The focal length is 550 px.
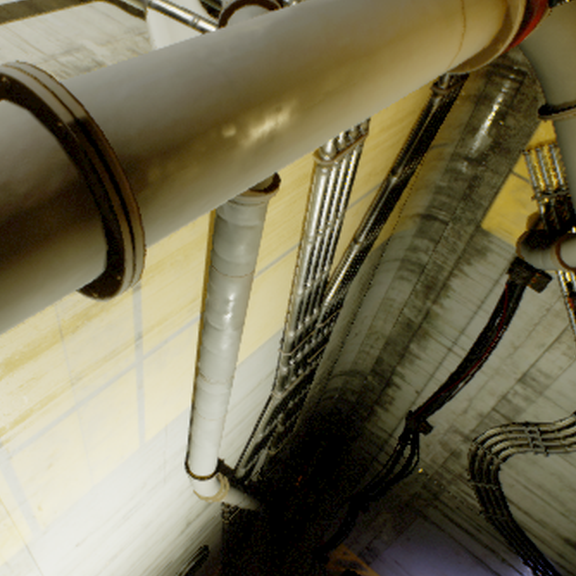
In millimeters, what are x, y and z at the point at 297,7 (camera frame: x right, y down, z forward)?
(28, -985, 2075)

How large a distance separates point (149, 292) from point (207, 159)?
4.43 feet

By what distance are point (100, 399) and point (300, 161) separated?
1.80 m

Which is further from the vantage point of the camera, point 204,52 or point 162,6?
point 162,6

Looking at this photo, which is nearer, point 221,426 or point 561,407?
point 221,426

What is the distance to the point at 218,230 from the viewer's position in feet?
9.11

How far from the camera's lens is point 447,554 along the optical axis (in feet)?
29.6

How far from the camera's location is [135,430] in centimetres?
361

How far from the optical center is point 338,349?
24.2 feet

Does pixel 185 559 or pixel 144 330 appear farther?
pixel 185 559

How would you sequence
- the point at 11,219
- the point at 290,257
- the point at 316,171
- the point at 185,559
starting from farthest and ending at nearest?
the point at 185,559
the point at 290,257
the point at 316,171
the point at 11,219

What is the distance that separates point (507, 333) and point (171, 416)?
13.2 ft

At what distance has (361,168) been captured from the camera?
423 centimetres

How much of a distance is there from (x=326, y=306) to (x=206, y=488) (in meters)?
2.05

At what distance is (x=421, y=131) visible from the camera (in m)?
4.56

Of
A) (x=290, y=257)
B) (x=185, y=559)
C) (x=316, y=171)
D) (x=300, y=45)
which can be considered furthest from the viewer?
(x=185, y=559)

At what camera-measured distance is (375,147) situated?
421cm

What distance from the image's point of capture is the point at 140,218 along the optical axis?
4.52ft

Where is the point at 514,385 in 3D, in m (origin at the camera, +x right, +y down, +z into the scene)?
(2.66, 1.17, 6.52)

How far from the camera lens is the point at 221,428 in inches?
164

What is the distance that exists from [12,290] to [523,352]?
600 cm

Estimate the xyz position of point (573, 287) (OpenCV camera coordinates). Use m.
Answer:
(2.73, 0.02, 5.44)

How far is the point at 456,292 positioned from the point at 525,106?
6.96 ft
